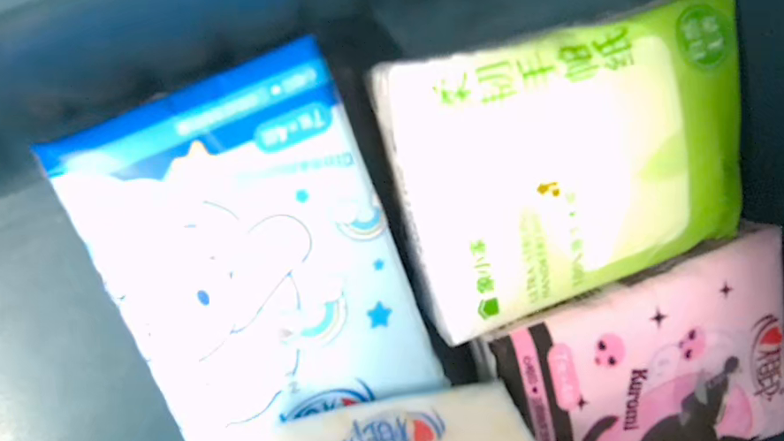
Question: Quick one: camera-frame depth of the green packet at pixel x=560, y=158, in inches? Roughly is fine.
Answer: Somewhere near 5 in.

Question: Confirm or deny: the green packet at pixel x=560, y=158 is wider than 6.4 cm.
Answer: no

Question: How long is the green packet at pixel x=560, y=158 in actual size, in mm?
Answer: I'd put the green packet at pixel x=560, y=158 at 73 mm.

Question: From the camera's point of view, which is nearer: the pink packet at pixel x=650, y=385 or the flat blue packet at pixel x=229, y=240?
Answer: Should be the flat blue packet.

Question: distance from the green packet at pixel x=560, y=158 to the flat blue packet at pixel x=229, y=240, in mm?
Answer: About 64 mm, straight-line.

